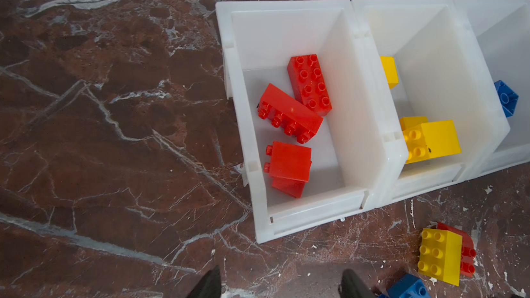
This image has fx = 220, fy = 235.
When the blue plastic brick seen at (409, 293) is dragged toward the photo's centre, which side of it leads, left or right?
Left

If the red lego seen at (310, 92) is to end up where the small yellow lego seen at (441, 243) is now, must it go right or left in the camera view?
Right

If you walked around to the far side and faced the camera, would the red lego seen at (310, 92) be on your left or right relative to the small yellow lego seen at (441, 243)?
Right

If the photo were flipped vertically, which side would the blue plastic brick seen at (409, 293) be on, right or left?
Right

